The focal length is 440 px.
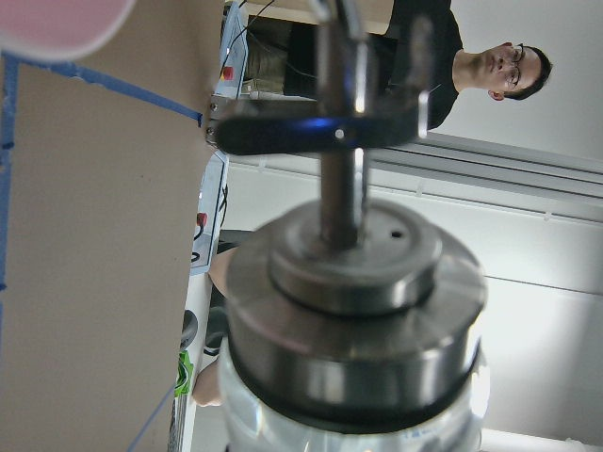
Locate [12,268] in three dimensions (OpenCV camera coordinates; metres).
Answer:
(-0.168, 0.026, 0.251)

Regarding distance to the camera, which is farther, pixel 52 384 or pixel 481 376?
pixel 52 384

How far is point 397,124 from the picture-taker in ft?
0.497

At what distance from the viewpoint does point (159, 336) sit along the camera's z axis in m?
0.561

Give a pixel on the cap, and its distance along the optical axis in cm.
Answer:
(353,312), 14.0 cm

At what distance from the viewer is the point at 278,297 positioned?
0.495ft

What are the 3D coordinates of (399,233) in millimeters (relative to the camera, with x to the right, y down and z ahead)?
(37, 3, 165)

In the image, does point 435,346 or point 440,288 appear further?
point 440,288

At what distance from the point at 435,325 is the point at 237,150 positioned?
3.35 inches

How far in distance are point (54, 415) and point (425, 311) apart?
0.312 meters

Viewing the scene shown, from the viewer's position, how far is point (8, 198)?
0.239 m

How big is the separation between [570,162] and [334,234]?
557mm

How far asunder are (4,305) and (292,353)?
0.665 ft

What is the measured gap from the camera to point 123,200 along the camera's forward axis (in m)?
0.387

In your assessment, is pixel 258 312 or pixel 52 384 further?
pixel 52 384

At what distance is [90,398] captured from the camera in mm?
386

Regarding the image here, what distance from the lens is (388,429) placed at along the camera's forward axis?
0.139 metres

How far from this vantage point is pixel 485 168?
1.946 ft
